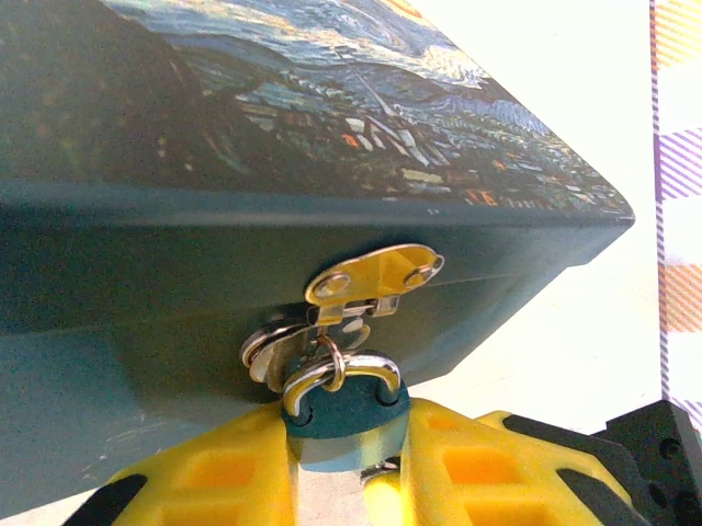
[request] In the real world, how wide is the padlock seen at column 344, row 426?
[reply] 2.4 cm
